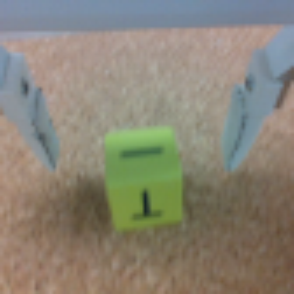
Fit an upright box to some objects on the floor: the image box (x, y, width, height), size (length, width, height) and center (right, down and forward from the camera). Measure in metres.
1. yellow-green block: [105, 126, 77, 105]; [0.034, 0.034, 0.036]; [-0.002, 0.016, 0.183] m

